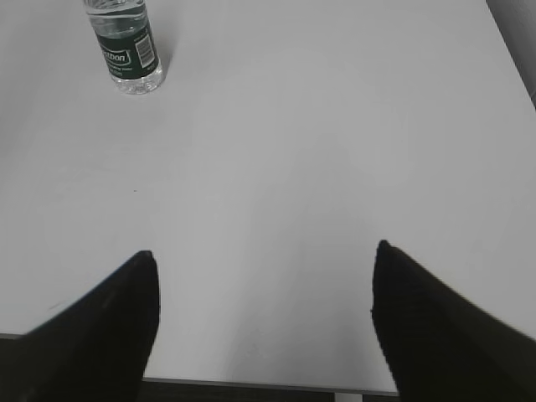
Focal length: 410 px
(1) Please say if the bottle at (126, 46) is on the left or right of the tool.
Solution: left
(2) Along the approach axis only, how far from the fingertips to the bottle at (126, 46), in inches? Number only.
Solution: 13.9
